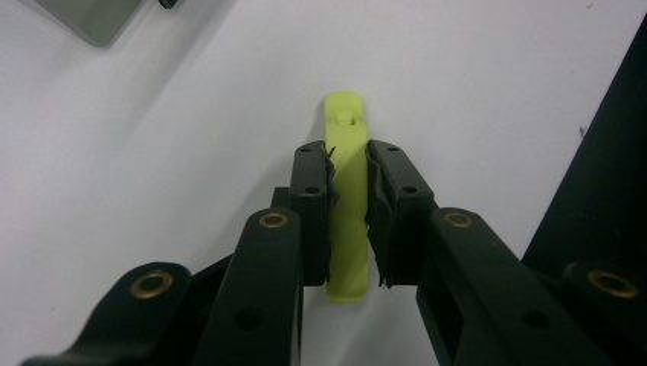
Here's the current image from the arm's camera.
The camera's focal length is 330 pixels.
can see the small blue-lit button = No.
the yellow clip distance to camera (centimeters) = 9
